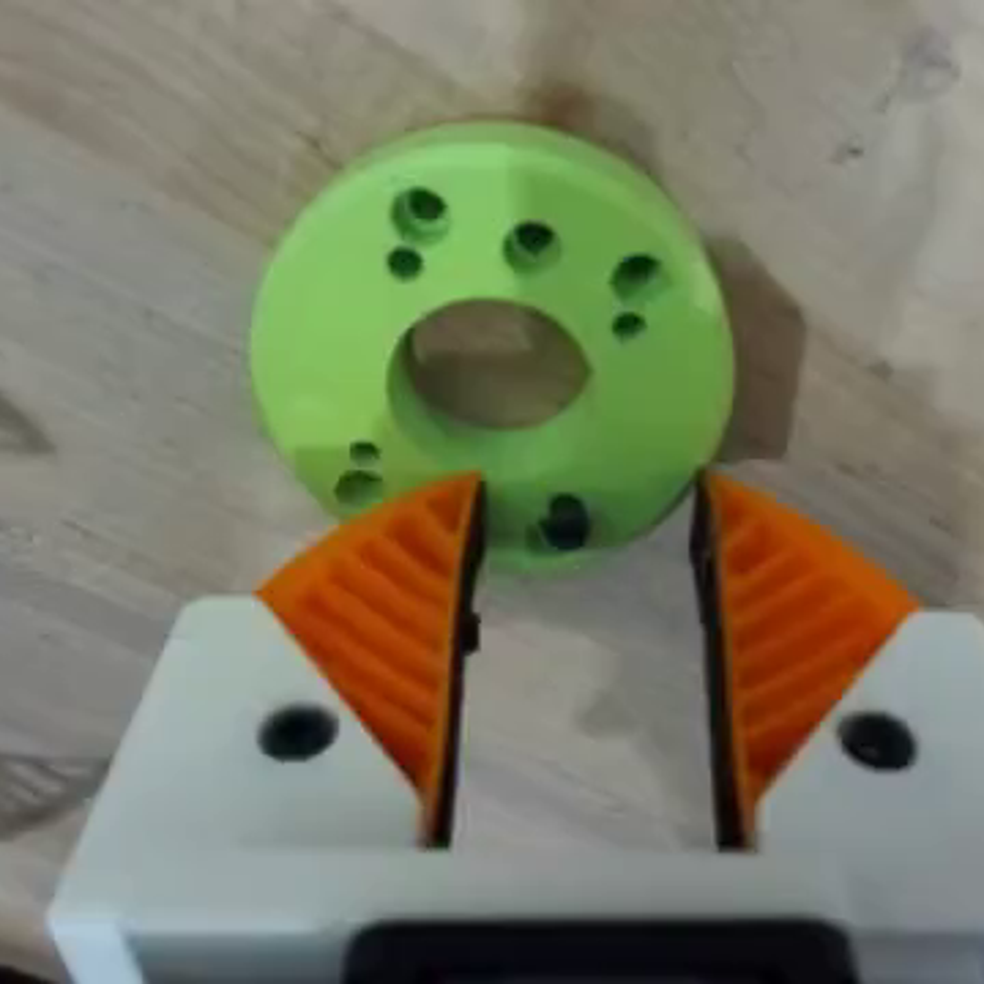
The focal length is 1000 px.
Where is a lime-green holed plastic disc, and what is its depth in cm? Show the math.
Location: (487, 214)
Endpoints: (268, 265), (728, 414)
Size in pixels = √((728 − 268)² + (414 − 265)²) = 484 px
Physical size ≈ 9.1 cm
Distance from the camera = focal length × physical size / size in pixels = 1000 × 9.1 / 484 = 18.8 cm
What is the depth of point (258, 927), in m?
0.10
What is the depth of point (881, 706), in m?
0.13
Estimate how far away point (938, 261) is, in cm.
18.8
